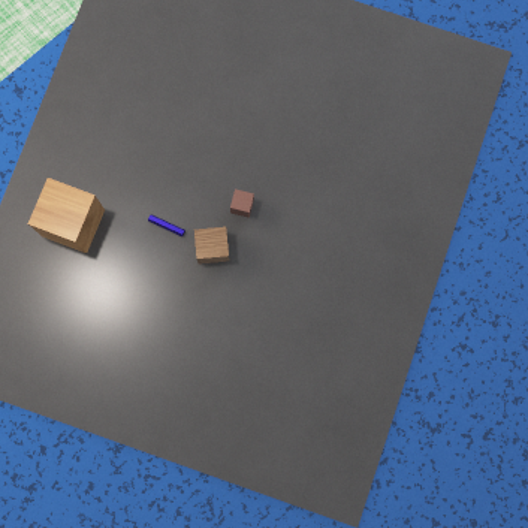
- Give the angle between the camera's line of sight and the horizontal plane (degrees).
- 78 degrees
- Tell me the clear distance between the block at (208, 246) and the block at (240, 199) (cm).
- 2 cm
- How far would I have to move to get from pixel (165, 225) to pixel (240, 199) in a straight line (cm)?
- 8 cm
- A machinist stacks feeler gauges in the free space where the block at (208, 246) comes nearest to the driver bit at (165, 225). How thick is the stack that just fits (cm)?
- 1 cm
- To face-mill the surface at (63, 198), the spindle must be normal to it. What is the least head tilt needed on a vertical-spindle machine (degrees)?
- 0 degrees
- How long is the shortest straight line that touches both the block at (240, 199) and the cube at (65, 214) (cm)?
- 13 cm
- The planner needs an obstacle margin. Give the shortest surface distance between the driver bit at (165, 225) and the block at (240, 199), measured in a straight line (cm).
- 5 cm
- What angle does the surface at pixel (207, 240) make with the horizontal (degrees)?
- 0 degrees
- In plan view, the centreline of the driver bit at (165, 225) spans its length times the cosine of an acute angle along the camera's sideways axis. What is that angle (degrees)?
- 25 degrees
